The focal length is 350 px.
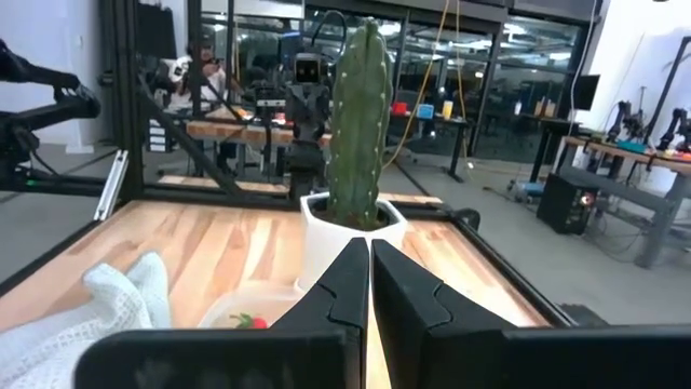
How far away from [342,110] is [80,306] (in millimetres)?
398

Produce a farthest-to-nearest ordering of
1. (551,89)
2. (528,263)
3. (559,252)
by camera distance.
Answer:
(551,89), (559,252), (528,263)

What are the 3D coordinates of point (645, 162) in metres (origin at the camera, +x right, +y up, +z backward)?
(2.409, 0.252, -2.770)

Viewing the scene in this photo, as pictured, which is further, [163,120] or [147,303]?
[163,120]

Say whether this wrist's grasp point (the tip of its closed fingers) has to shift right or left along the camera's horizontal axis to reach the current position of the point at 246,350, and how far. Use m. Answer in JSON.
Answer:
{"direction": "left", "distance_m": 0.020}

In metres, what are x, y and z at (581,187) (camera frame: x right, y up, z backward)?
(2.172, 0.062, -3.175)

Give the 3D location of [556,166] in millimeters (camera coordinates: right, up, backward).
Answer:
(2314, 296, -3782)

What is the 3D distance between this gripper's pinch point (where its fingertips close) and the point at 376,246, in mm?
10

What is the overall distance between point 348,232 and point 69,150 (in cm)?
422.5

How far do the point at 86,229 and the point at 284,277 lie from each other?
36.9 centimetres

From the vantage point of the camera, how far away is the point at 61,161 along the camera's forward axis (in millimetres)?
3331

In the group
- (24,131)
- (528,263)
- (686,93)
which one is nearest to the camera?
(24,131)

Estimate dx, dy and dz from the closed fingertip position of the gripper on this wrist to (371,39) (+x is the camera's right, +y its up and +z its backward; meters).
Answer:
(0.021, 0.187, -0.272)

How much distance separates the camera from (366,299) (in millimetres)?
69

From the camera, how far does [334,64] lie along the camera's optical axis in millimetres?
621

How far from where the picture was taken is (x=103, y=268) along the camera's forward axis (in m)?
0.431

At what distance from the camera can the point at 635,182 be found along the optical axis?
3.440 m

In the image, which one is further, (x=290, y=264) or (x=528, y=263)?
(x=528, y=263)

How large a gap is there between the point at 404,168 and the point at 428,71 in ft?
4.324

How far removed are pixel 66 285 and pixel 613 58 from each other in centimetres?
501.1

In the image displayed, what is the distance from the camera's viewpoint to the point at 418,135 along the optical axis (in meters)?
4.837

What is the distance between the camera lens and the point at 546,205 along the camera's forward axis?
3.506 meters

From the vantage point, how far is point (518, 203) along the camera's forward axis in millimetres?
4041

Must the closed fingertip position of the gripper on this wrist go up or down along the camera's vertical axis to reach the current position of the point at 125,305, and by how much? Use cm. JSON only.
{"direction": "down", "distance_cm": 10.2}

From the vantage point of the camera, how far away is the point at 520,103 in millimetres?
4994

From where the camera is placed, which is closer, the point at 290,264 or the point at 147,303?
the point at 147,303

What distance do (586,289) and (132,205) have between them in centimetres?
272.8
